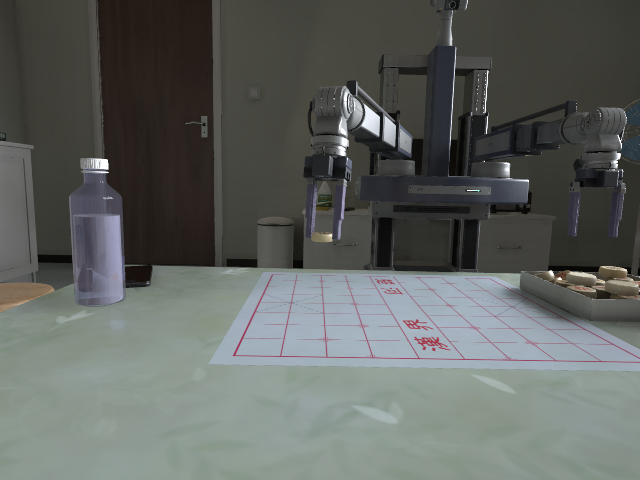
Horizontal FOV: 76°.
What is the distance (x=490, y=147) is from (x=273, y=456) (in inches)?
53.20

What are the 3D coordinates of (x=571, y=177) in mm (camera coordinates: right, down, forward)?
(1818, -452, 2982)

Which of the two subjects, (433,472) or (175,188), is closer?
(433,472)

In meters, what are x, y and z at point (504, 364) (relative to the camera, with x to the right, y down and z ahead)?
(0.188, 0.127, 0.420)

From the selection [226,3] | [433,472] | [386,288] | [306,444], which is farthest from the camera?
[226,3]

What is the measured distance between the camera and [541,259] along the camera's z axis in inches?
104.31

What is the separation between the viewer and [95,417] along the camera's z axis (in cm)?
30.9

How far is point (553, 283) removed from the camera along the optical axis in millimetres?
688

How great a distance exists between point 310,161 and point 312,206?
8.2 centimetres

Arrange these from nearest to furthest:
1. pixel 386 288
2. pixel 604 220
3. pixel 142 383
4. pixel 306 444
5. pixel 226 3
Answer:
pixel 306 444 < pixel 142 383 < pixel 386 288 < pixel 226 3 < pixel 604 220

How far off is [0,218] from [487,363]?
2.53m

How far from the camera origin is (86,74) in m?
2.88

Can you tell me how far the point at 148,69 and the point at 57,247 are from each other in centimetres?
145.6

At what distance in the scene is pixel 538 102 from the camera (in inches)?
114.73

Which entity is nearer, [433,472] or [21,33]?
[433,472]

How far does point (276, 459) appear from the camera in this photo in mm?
267

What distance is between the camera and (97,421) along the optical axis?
0.998 feet

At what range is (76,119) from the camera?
2.92 m

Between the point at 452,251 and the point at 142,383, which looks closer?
the point at 142,383

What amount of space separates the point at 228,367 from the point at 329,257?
225.1 cm

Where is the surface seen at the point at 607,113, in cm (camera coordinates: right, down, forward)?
(60.5, -26.6, 86.9)

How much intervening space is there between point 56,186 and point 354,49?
2343 millimetres

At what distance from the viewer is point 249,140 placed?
9.658 feet
